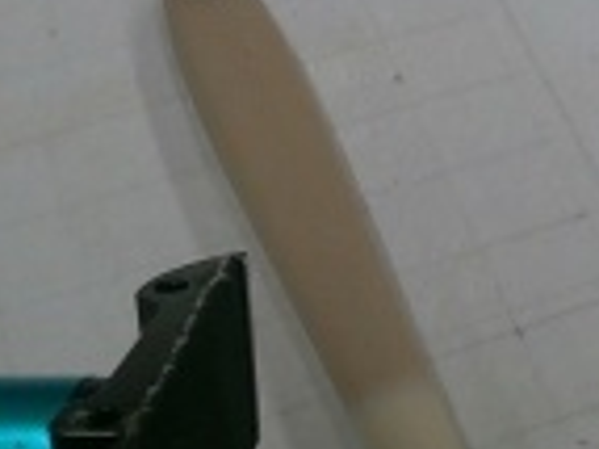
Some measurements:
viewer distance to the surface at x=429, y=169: 20 centimetres
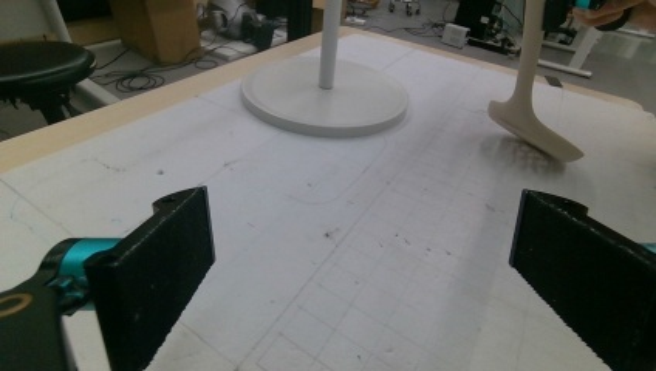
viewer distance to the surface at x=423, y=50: 64 centimetres
